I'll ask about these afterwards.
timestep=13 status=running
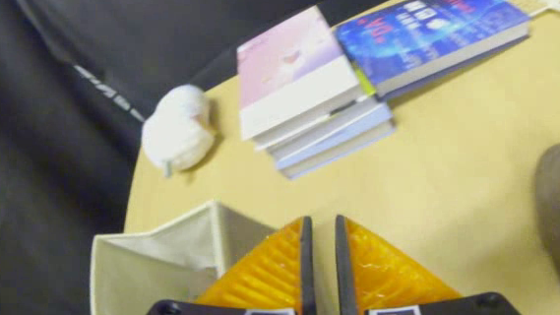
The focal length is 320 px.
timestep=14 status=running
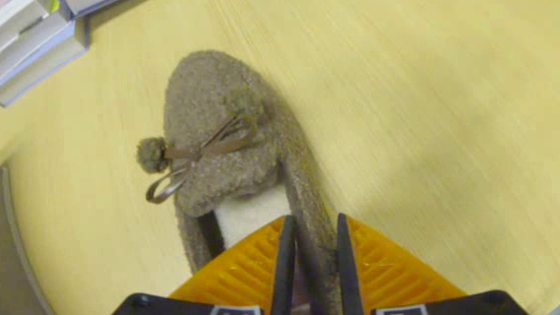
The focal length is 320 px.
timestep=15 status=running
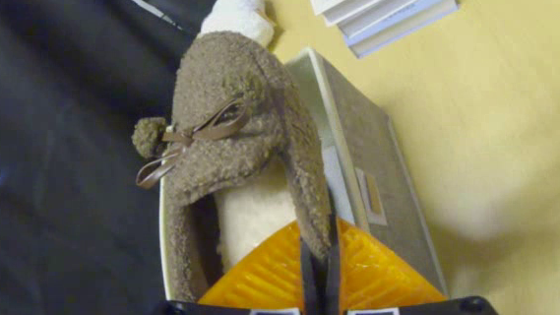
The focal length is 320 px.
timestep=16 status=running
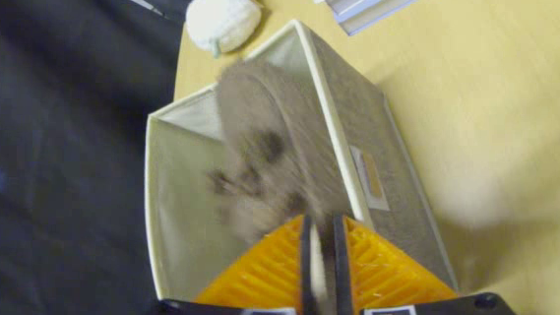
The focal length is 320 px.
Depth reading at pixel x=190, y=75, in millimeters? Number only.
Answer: 650
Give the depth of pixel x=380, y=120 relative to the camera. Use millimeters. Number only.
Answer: 288
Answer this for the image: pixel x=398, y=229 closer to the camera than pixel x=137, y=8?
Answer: yep
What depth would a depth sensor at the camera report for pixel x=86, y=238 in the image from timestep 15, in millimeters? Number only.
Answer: 517
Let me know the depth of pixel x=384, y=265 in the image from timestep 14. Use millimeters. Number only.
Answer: 110
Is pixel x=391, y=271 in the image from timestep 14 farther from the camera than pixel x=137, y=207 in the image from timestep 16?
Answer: nope
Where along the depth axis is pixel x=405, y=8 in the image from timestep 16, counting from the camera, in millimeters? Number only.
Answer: 360
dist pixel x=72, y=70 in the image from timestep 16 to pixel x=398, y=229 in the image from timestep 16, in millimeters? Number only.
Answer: 675
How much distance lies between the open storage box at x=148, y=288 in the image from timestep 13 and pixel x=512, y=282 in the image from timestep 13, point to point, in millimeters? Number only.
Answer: 402
